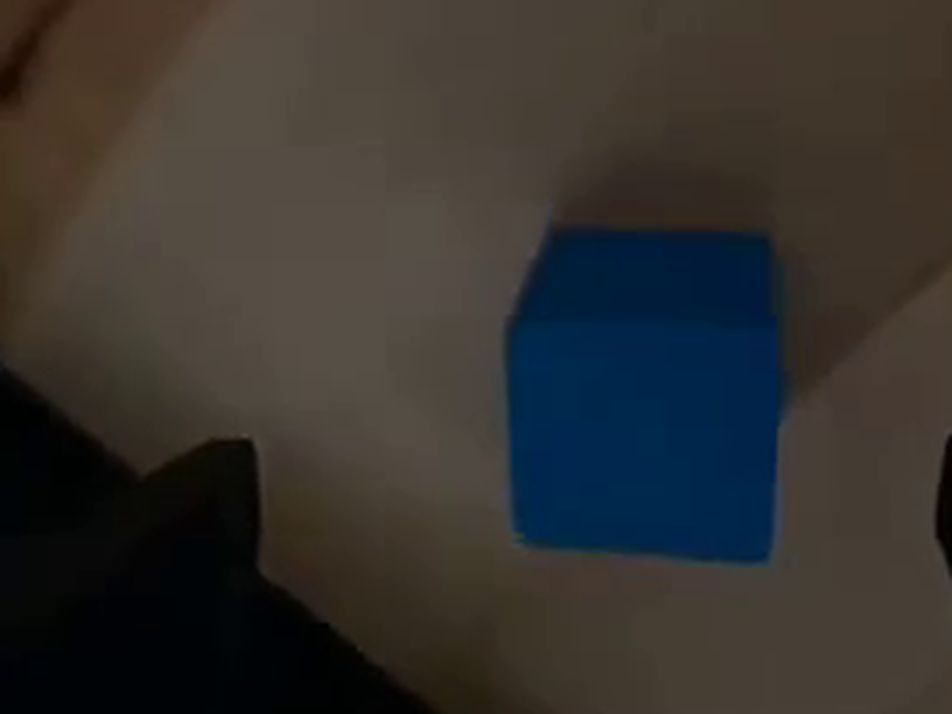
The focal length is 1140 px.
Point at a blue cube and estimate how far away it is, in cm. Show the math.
Position in the image: (645, 386)
Opposite edges: (509, 395), (785, 395)
Size in pixels = 785 − 509 = 276 px
Actual size ≈ 2.9 cm
Distance from the camera = focal length × actual size ÷ size in pixels = 1140 × 2.9 ÷ 276 = 12.0 cm
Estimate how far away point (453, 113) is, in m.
0.141
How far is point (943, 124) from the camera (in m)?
0.131
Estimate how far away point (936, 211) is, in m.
0.136
